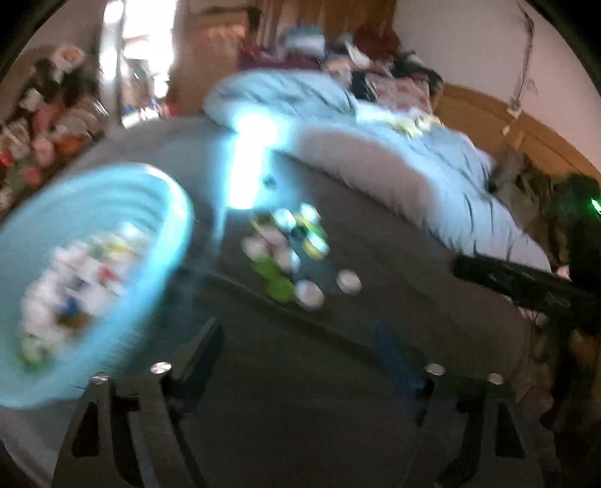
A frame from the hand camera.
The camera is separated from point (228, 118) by 73 cm.
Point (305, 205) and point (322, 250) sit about 14 cm from each other.
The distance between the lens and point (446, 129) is 75 cm.
